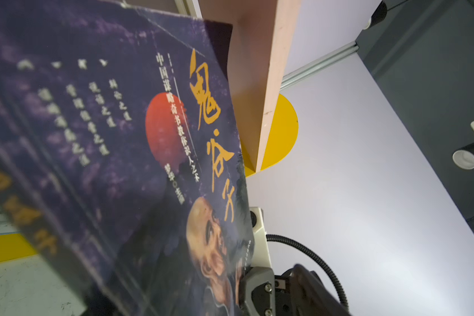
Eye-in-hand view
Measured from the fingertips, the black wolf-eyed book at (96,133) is 3.2 inches away.
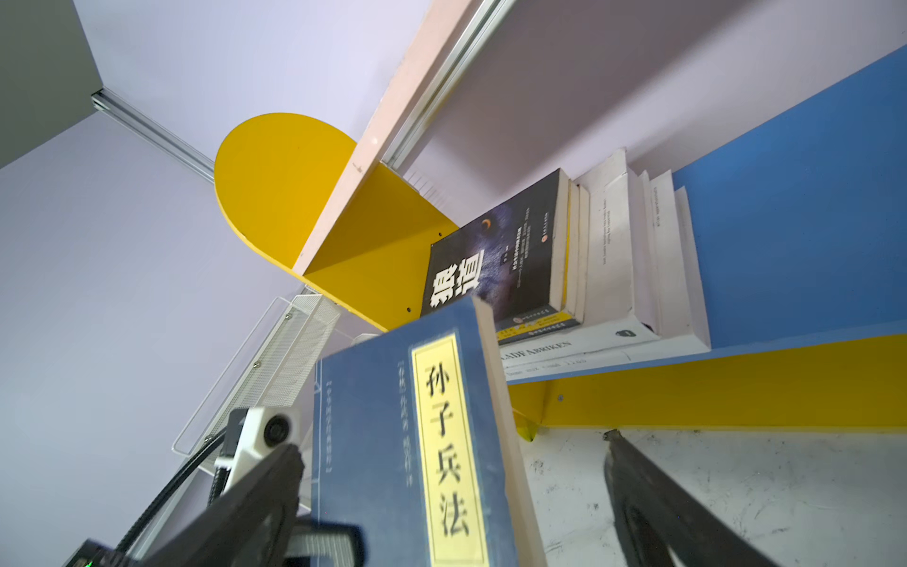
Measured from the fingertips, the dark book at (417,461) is 3.1 inches away.
